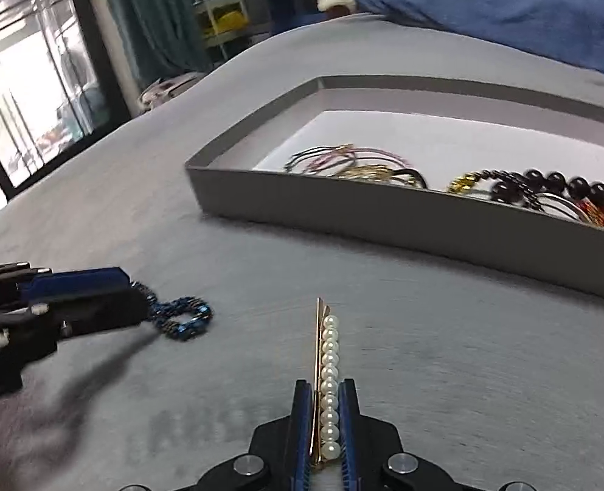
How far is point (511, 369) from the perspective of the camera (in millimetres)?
116

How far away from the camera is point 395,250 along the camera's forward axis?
7.03 inches

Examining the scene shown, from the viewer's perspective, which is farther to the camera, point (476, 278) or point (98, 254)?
point (98, 254)

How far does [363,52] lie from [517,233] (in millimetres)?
586

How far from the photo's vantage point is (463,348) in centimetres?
12.8

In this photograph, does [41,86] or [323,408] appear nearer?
[323,408]

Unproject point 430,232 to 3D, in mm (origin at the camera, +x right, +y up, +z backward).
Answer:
(58, 7, -162)

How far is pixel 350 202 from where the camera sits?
0.175 metres

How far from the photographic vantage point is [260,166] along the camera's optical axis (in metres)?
0.279

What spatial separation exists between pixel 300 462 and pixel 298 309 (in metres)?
0.087

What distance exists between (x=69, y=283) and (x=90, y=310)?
4.4 cm

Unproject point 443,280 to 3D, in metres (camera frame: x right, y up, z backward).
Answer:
(0.062, -0.014, -0.158)

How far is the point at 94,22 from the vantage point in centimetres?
158.2

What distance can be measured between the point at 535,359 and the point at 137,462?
157 mm

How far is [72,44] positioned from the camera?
5.407 feet

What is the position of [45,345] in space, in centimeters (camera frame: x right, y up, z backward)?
(-9.5, -3.2, -11.0)

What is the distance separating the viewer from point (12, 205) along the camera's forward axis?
0.346 m

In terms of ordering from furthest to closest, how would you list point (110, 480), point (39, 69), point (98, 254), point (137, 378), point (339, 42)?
point (39, 69), point (339, 42), point (98, 254), point (137, 378), point (110, 480)

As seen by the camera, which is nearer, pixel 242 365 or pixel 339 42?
pixel 242 365

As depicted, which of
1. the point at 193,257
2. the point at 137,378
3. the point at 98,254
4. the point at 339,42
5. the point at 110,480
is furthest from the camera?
the point at 339,42

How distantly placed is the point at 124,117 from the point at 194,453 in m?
2.258

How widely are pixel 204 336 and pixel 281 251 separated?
0.061 metres

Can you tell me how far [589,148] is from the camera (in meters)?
0.231
